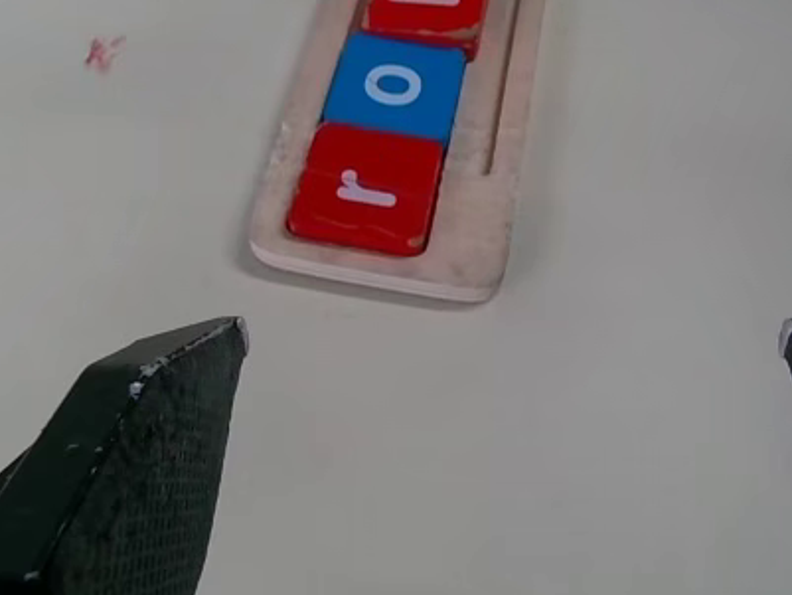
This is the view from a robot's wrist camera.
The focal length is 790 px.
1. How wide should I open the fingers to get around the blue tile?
0.030m
